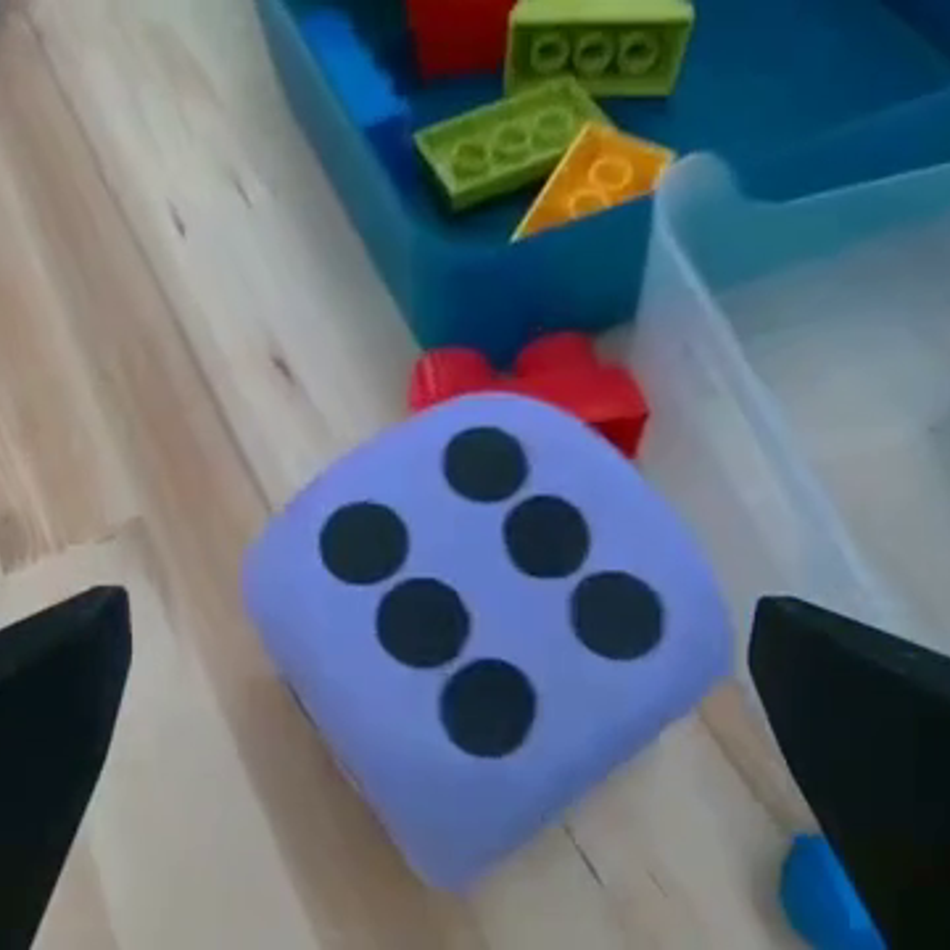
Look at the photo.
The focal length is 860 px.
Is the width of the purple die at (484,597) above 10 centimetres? No.
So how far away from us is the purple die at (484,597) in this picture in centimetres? About 15.7 centimetres.
